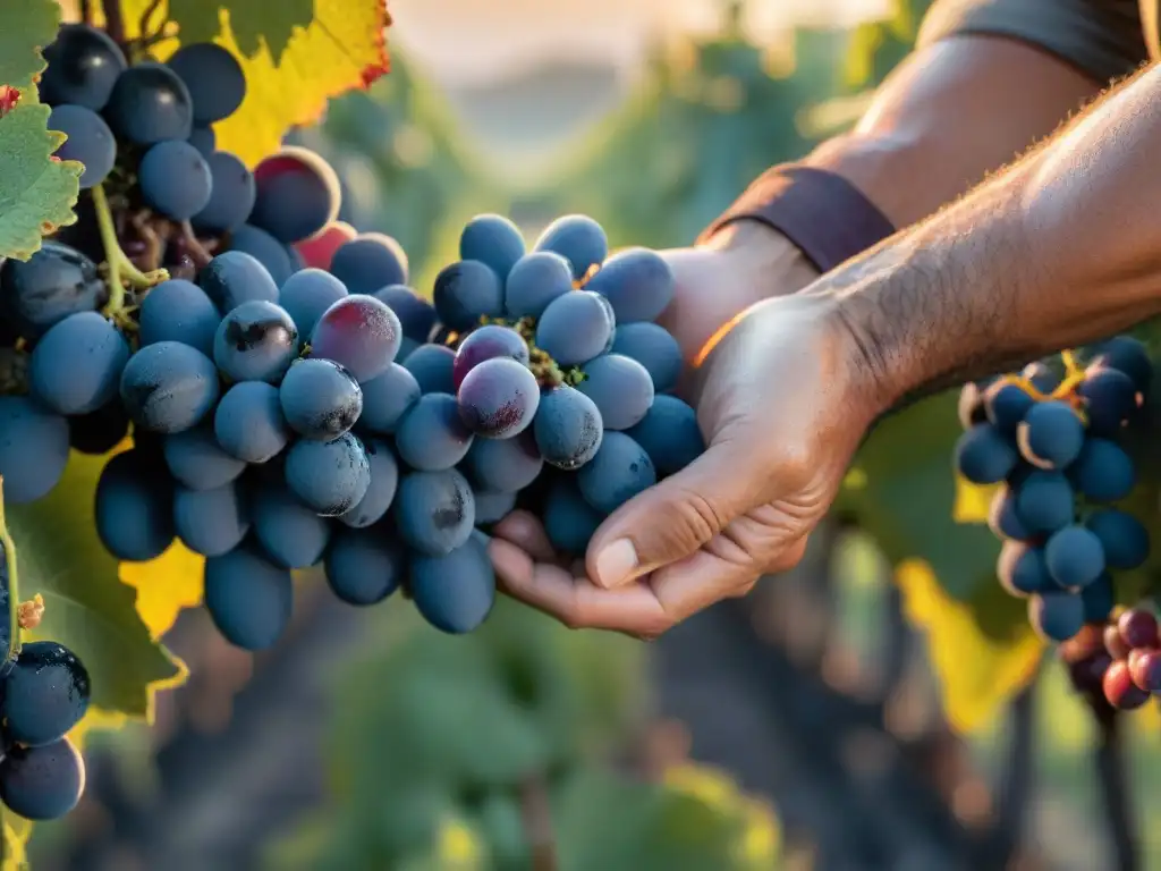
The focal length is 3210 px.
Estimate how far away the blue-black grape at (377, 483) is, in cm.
79.3
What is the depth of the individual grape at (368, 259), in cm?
84.8
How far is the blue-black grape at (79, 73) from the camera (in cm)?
78.5
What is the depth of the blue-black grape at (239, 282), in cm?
79.0
